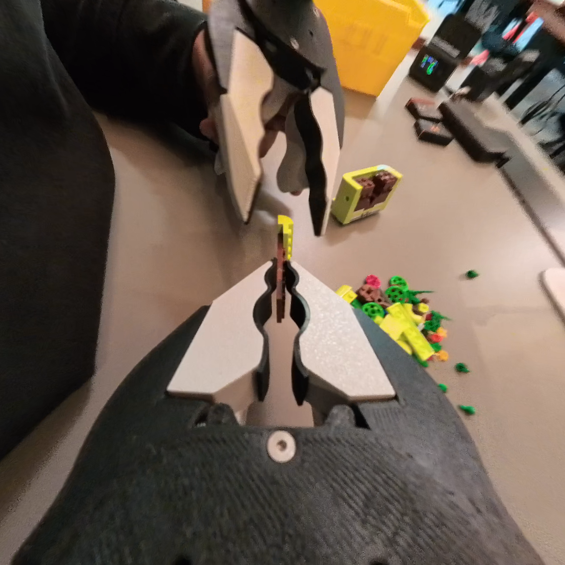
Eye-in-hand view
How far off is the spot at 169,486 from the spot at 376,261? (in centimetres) 23.7 cm.
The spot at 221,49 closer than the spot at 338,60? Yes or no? Yes.
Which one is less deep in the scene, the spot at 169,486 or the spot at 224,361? The spot at 169,486.
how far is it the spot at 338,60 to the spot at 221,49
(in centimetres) 33.5 cm.
